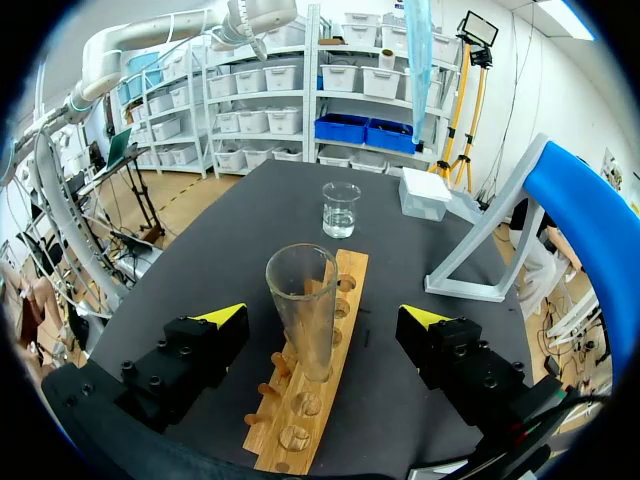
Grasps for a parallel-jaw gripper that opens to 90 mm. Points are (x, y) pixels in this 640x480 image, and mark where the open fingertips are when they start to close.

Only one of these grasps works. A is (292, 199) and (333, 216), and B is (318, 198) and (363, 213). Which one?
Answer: B

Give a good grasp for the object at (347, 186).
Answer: [[316, 203], [363, 208]]

